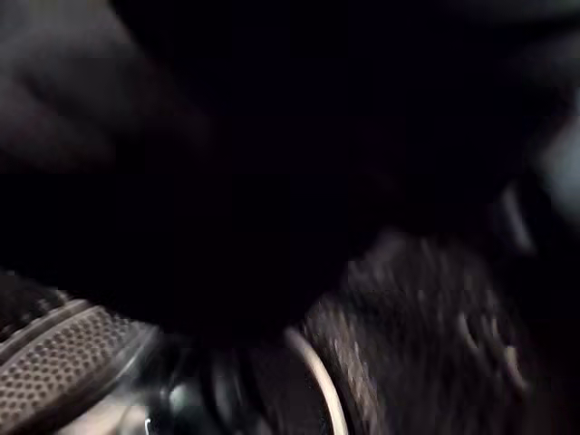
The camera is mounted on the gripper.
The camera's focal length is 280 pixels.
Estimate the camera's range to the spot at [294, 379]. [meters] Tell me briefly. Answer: Maybe 0.114 m.
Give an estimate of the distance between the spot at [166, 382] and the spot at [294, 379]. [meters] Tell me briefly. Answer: It's about 0.049 m.
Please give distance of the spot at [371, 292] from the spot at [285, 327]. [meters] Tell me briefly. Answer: Looks like 0.034 m.
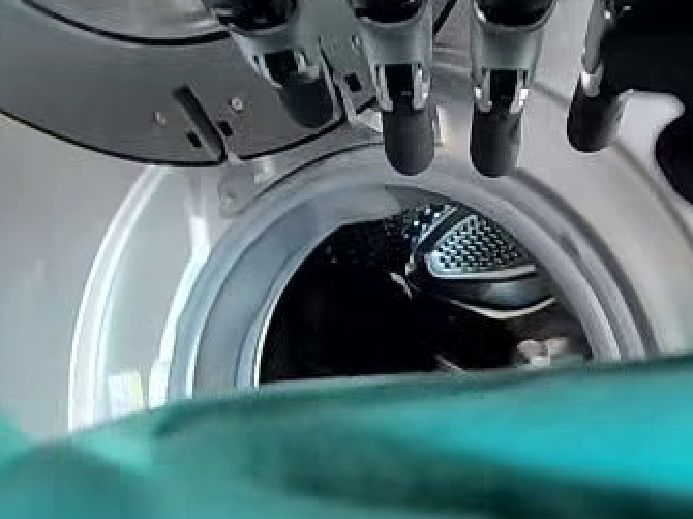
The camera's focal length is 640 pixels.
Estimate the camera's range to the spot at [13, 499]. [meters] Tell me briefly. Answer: Maybe 0.133 m.
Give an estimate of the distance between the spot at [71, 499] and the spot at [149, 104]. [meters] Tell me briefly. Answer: It's about 0.298 m.
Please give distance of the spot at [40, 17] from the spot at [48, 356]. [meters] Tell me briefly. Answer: Looks like 0.220 m.
